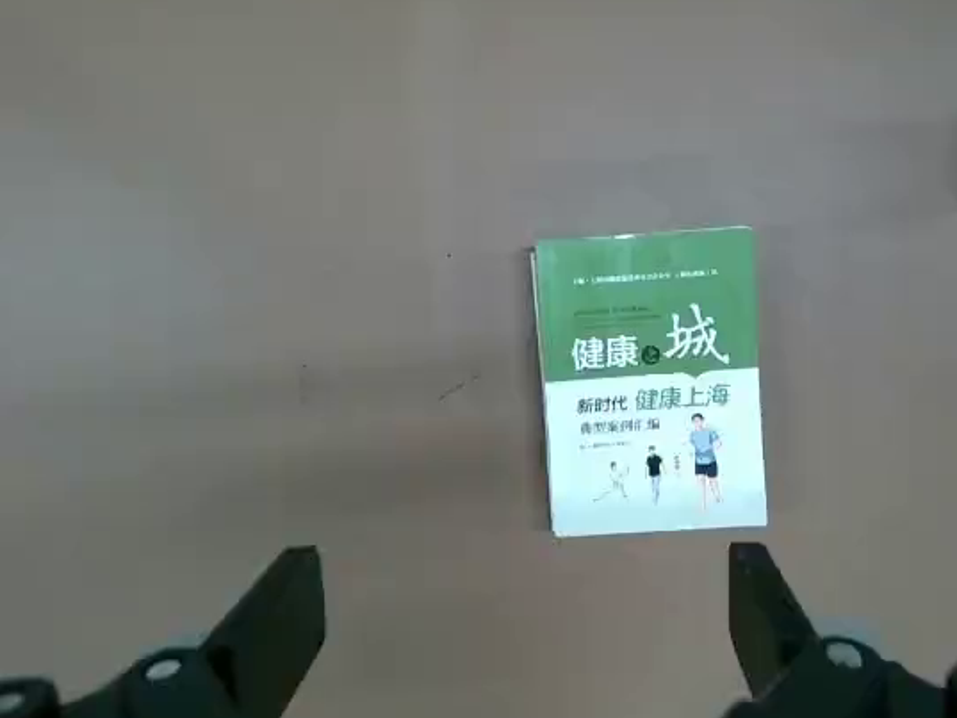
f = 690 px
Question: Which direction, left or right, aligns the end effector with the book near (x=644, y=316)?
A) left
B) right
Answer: B

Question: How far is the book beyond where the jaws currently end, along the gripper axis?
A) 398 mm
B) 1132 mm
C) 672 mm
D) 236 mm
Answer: A

